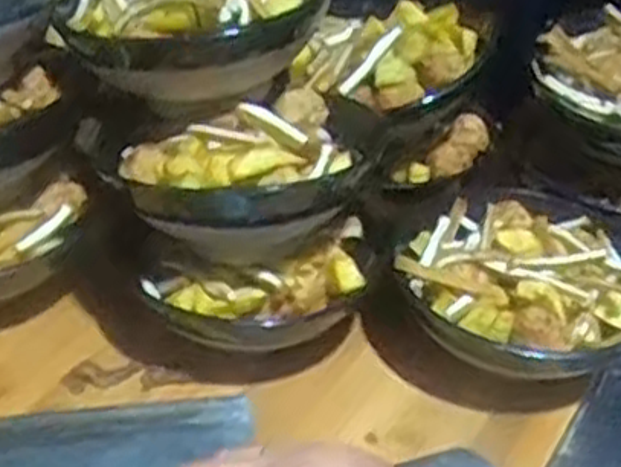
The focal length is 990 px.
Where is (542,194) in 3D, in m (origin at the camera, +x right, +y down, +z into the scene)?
(0.130, -0.022, 0.559)

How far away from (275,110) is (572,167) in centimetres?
21.3

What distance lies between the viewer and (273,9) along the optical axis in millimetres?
460

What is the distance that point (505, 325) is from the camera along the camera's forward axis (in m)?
0.443

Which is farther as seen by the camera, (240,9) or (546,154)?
(546,154)

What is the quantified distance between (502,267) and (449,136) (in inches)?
6.40

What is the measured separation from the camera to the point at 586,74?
57.7cm

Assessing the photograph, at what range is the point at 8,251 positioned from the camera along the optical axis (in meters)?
0.472

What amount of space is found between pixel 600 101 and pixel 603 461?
0.199m

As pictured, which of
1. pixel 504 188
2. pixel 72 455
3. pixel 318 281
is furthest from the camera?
pixel 504 188

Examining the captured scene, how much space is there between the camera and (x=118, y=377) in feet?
1.529

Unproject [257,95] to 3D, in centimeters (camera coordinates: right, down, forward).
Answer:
(-2.5, -6.5, 47.5)

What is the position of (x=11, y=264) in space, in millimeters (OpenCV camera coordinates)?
(-142, 15, 471)

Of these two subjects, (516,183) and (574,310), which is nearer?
(574,310)

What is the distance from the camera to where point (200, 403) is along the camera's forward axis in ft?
1.463

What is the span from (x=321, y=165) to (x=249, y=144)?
3.3 cm

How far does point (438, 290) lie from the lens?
46.6 cm

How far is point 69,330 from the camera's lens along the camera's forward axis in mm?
492

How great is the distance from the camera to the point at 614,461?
18.35 inches

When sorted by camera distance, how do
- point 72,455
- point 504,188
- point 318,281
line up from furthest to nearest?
point 504,188, point 318,281, point 72,455

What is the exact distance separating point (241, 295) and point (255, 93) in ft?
0.330

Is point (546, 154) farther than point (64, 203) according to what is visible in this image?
Yes

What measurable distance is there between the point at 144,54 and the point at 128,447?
6.99 inches
